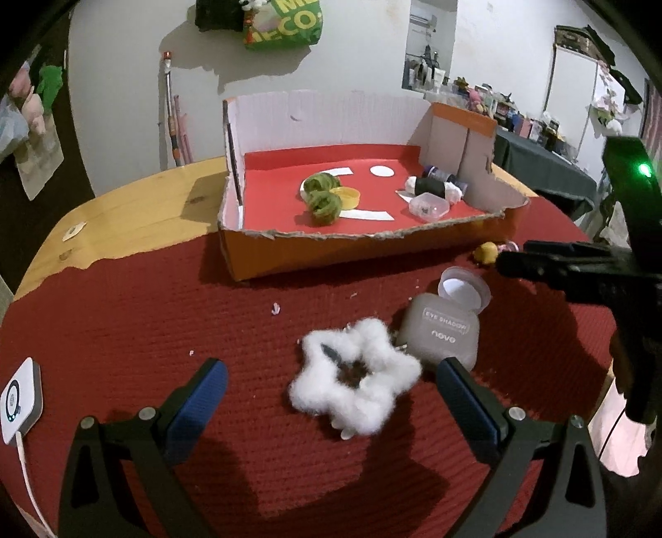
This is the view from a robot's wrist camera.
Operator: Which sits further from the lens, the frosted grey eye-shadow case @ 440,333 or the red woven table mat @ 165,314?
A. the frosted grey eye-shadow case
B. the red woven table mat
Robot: B.
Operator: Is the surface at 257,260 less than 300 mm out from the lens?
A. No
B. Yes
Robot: B.
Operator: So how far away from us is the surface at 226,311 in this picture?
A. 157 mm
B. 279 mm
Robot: A.
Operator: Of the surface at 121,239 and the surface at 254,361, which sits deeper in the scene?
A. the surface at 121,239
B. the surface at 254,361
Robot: A.
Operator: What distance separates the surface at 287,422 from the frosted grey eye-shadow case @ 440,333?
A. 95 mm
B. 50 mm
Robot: A.
